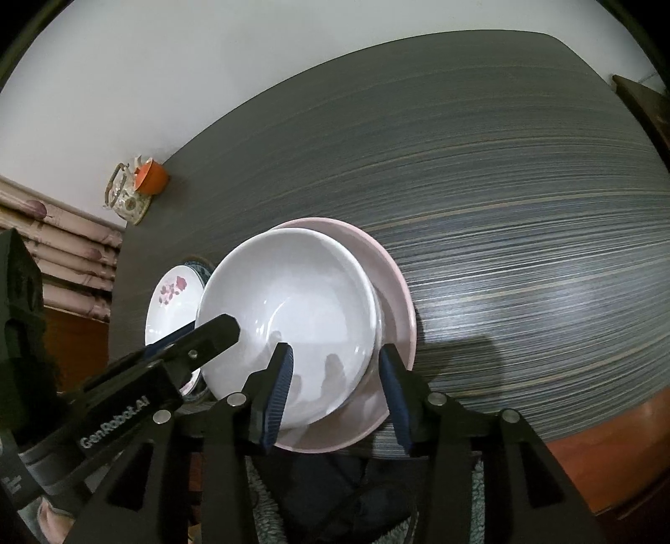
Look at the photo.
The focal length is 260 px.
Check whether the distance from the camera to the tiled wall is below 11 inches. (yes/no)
This image doesn't seem to have a tiled wall in it.
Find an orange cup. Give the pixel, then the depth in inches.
(151, 178), 16.5 inches
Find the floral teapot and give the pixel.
(125, 201)
